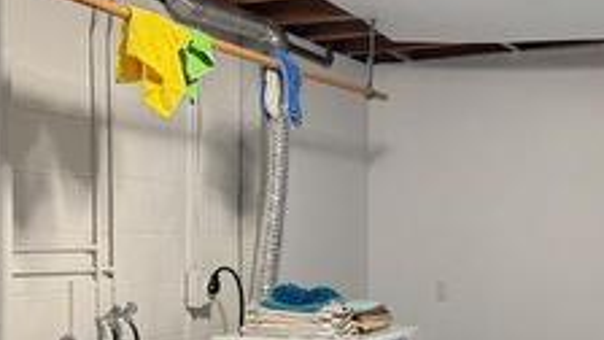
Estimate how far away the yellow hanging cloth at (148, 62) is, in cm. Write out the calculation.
Edge pixels: (156, 12), (156, 115)
Real span ~ 33.2 cm
Span in the image = 115 - 12 = 103 px
Focal length ~ 930 px
Distance = focal length * real span / span in the image = 930 * 33.2 / 103 = 299.8 cm
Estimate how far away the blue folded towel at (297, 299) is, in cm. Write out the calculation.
Edge pixels: (266, 295), (343, 300)
Real span ~ 31.2 cm
Span in the image = sqrt((343 - 266)**2 + (300 - 295)**2) = 77 px
Distance = focal length * real span / span in the image = 930 * 31.2 / 77 = 376.8 cm
